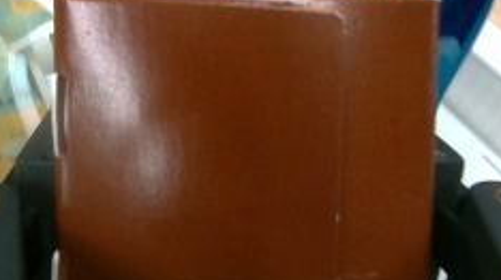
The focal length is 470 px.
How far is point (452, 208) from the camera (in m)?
0.079
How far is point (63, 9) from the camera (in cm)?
7.0
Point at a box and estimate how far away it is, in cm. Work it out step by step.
Position in the image: (243, 169)
Edges: (58, 173), (431, 173)
Span in the image = 431 - 58 = 373 px
Physical span: about 5.7 cm
Distance = focal length * physical span / span in the image = 470 * 5.7 / 373 = 7.2 cm
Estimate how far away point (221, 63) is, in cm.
6.9
